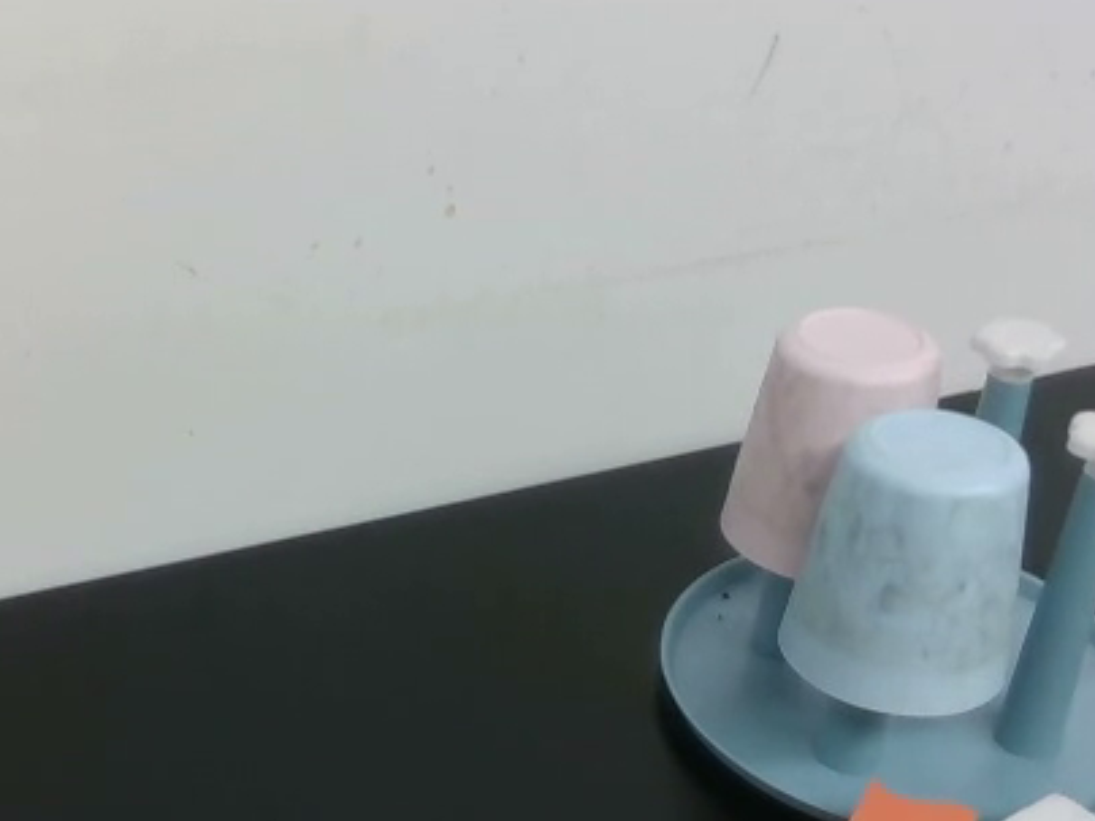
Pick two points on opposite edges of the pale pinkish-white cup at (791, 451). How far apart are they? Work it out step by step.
Physical size ≈ 10.0 cm
Opposite edges: (725, 534), (899, 319)
Apparent size = sqrt((899 - 725)^2 + (534 - 319)^2) = 277 px
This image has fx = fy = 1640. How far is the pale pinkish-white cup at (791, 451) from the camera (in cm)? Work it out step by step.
Depth = focal length * physical size / apparent size = 1640 * 10.0 / 277 = 59.2 cm
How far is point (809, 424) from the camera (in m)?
0.590
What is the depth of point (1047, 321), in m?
0.894
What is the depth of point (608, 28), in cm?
68.6
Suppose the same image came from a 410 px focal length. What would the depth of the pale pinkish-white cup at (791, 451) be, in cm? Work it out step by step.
Depth = focal length * physical size / apparent size = 410 * 10.0 / 277 = 14.8 cm
